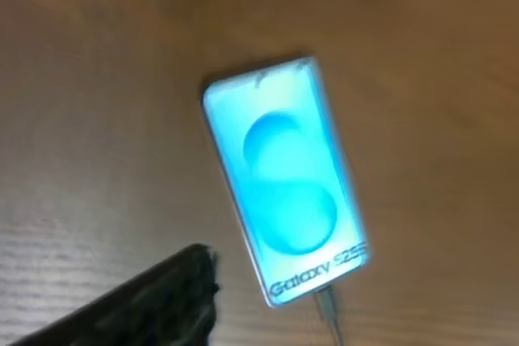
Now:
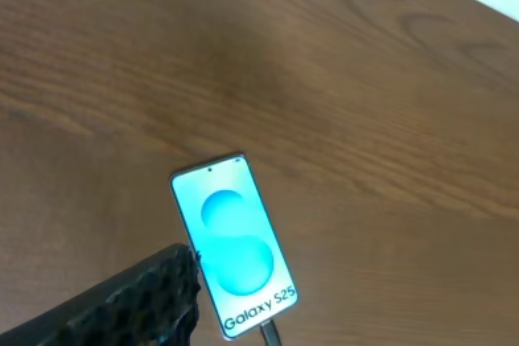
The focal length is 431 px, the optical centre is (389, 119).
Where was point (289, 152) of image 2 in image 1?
[370, 60]
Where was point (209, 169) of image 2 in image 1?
[256, 84]
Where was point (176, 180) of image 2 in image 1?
[210, 97]
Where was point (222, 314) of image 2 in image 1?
[268, 279]
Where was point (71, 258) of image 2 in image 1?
[63, 199]
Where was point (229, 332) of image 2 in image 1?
[275, 298]
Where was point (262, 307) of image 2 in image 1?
[317, 270]
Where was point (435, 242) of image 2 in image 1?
out of view
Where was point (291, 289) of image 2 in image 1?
[355, 250]
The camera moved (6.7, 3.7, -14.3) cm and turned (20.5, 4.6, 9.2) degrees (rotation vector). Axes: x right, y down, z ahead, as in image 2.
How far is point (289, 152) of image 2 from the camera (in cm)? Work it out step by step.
Same point in image 1: (370, 60)
Lens distortion: small
With the camera's turn undone = (370, 60) rotated by (-20.5, -4.6, -9.2) degrees = (338, 223)
Shift in y = 223 - 152 = 71 px
Pixels from centre = 223 - 119 = 104 px
Depth = (focal length · move down - pixels from centre · move ahead) / shift = (431 · 3.7 - 104 · (-14.3)) / 71 = (1594.7 - (-1487.2)) / 71 = 3081.9 / 71 = 43.4 cm
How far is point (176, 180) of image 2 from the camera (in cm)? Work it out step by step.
Same point in image 1: (210, 97)
Lens distortion: small
With the camera's turn undone = (210, 97) rotated by (-20.5, -4.6, -9.2) degrees = (167, 293)
Shift in y = 293 - 180 = 113 px
Pixels from centre = 293 - 119 = 174 px
Depth = (focal length · move down - pixels from centre · move ahead) / shift = (431 · 3.7 - 174 · (-14.3)) / 113 = (1594.7 - (-2488.2)) / 113 = 4082.9 / 113 = 36.1 cm
